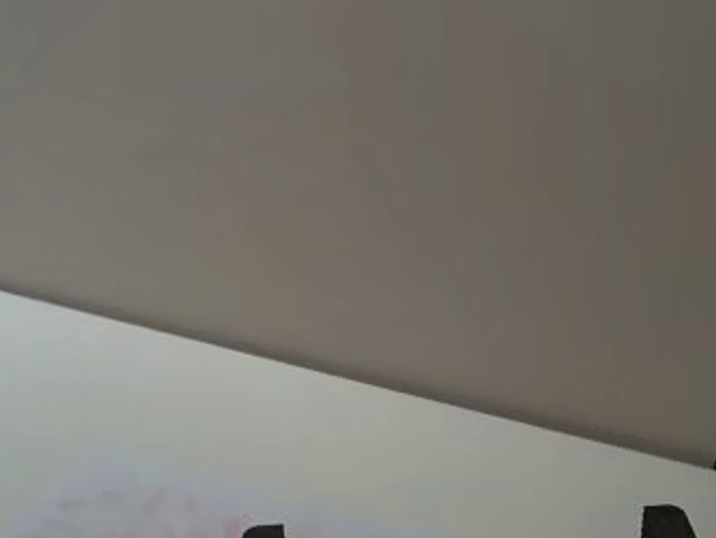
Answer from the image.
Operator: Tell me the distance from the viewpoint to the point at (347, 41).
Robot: Approx. 47.7 centimetres
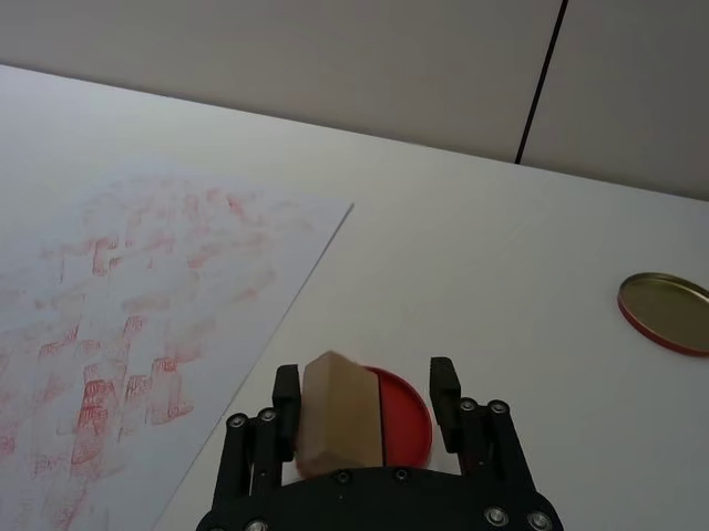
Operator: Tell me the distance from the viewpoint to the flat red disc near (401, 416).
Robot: Approx. 20.5 centimetres
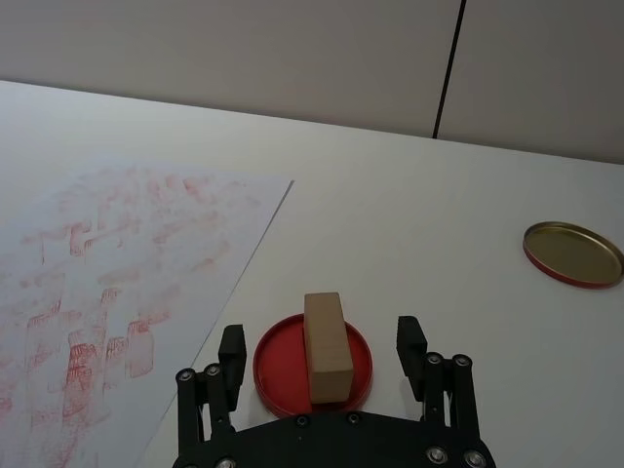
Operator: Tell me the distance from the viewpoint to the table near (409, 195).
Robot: Approx. 34.9 centimetres
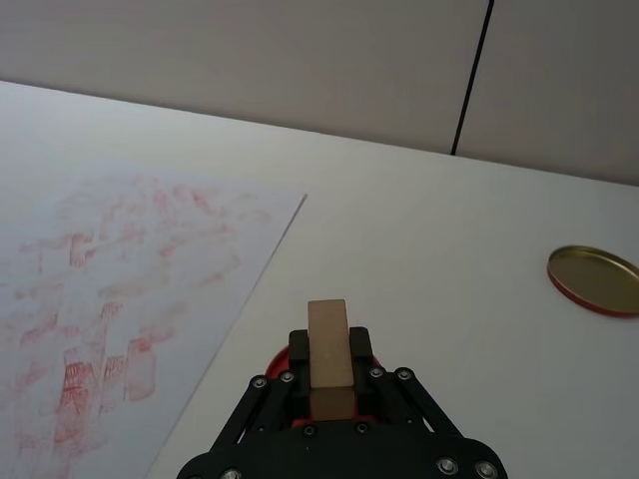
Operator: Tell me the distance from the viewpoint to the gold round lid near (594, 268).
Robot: Approx. 29.0 centimetres
